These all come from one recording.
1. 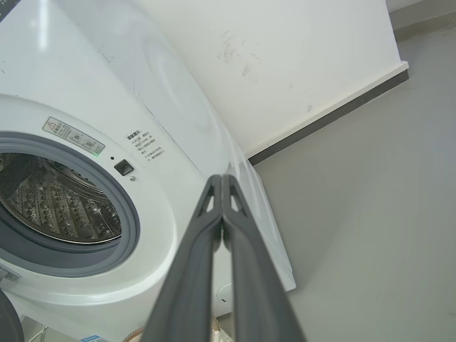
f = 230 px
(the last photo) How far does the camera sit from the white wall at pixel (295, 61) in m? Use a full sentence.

The camera is separated from the white wall at pixel (295, 61) by 0.876 m.

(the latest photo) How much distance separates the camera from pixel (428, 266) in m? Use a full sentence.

The z-distance from the camera to pixel (428, 266) is 0.472 m.

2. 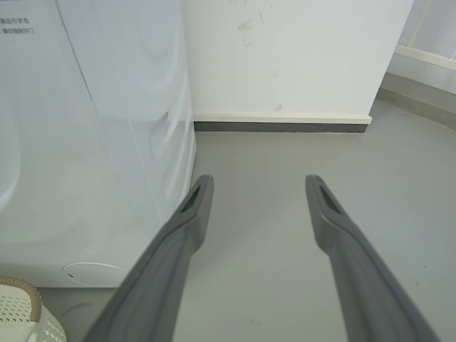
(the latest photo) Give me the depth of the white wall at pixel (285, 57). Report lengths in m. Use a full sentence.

The distance from the camera to the white wall at pixel (285, 57) comes out to 0.766 m.

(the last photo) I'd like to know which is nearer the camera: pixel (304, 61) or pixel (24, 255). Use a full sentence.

Comparing pixel (304, 61) with pixel (24, 255), the nearer to the camera is pixel (24, 255).

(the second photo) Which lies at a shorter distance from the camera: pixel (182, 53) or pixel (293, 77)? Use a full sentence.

For pixel (182, 53) versus pixel (293, 77), closer to the camera is pixel (182, 53).

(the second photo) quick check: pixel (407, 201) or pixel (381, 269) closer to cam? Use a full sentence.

Of the two, pixel (407, 201) and pixel (381, 269), the one nearest the camera is pixel (381, 269).

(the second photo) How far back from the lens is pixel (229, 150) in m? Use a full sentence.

As far as I can tell, pixel (229, 150) is 0.870 m from the camera.

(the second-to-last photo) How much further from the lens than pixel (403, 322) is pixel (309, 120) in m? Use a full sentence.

Pixel (309, 120) sits deeper in the scene than pixel (403, 322), by 0.548 m.

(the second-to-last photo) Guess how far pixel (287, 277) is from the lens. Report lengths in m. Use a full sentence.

The range from the camera to pixel (287, 277) is 0.527 m.

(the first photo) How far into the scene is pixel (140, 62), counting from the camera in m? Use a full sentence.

The distance from the camera to pixel (140, 62) is 0.372 m.

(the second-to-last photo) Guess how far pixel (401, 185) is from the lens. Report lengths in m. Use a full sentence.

From where the picture was taken, pixel (401, 185) is about 0.629 m away.

